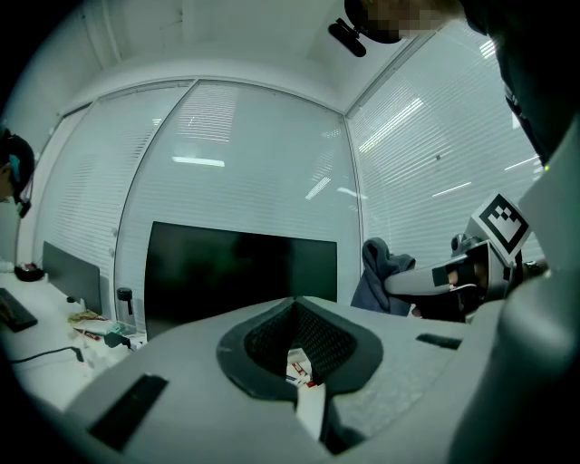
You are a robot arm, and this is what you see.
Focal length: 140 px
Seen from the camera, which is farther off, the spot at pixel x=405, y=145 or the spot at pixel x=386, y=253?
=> the spot at pixel x=405, y=145
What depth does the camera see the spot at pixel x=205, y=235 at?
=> roughly 35.9 centimeters
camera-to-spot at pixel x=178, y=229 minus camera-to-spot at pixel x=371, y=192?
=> roughly -42.5 centimeters
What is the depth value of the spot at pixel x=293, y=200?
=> roughly 68.0 centimeters
